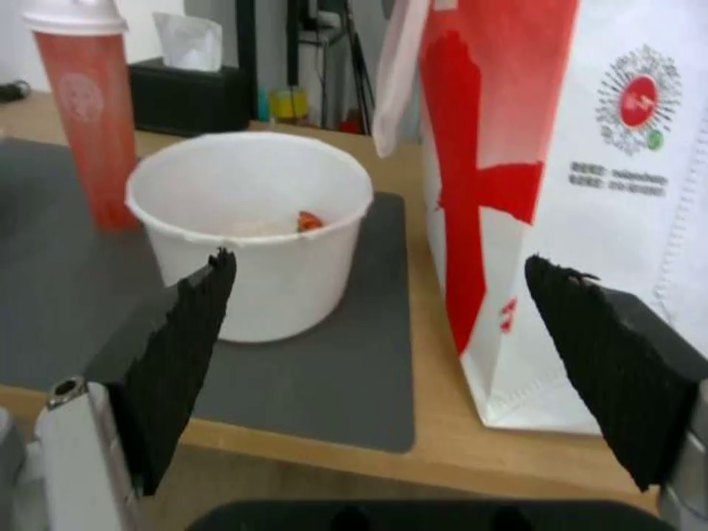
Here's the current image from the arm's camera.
**Question:** How wide is the white bowl from the gripper's point of view? In centimetres, please. Digits only.
**Answer:** 21.0

**Question:** From the camera, how far is the takeout bag? In centimetres, please. Digits only.
**Answer:** 20.4

**Question:** Could you work out the distance between the white bowl @ (210, 190) and the takeout bag @ (564, 108)? In centimetres, please. Digits only.
**Answer:** 38.1

